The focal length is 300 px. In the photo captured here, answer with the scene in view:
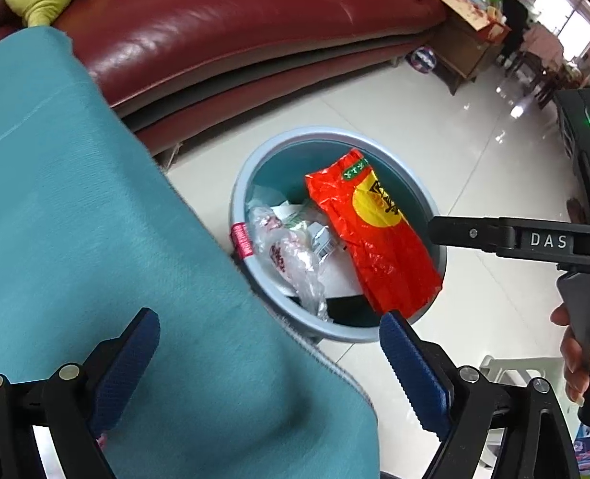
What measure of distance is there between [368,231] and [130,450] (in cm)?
27.7

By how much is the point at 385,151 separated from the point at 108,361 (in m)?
0.34

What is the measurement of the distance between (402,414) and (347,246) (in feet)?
2.00

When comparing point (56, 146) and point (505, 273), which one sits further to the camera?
point (505, 273)

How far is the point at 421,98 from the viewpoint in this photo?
127.0 centimetres

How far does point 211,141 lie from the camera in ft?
2.64

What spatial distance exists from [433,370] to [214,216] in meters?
0.69

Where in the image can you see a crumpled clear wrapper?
[285,253]

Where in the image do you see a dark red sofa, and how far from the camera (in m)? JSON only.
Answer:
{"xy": [252, 18], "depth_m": 0.473}

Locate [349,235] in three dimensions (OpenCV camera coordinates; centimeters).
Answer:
(5.6, -0.4, 30.1)

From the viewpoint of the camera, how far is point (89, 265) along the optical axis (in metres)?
0.13

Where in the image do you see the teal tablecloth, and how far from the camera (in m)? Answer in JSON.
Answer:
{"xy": [60, 234], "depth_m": 0.134}

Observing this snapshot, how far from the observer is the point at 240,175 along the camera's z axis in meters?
0.26

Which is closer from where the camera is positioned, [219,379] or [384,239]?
[219,379]

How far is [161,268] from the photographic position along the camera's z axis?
14.6 cm

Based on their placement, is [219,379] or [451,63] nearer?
[219,379]

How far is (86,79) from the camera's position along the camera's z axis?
0.19 metres

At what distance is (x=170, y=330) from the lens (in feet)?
0.45

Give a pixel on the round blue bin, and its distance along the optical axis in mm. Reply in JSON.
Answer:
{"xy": [242, 191], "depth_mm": 257}

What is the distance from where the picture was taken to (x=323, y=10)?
59.8 centimetres

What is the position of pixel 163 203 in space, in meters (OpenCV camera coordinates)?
(-0.084, -0.023, 0.175)
